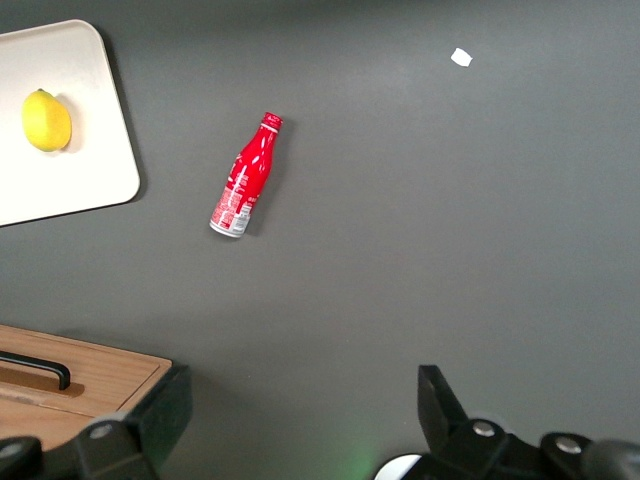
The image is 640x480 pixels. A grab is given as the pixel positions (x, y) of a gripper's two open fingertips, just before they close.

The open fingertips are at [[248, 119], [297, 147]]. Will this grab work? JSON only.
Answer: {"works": false, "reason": "off_balance"}

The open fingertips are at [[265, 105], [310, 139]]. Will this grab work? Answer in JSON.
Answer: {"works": false, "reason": "off_balance"}

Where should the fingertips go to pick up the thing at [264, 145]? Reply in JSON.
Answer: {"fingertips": [[229, 164], [272, 185]]}

